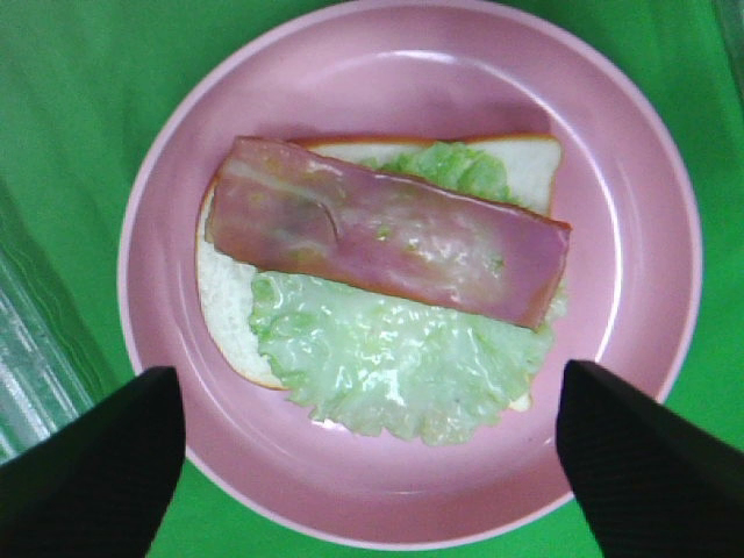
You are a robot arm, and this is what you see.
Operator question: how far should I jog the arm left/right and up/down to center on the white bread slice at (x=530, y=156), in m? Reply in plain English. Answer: 0.059 meters to the right and 0.032 meters up in the gripper frame.
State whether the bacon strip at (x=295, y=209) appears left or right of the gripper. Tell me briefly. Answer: My answer: left.
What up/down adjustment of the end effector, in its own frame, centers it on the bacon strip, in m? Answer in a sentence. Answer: Shift 0.016 meters up to line up.
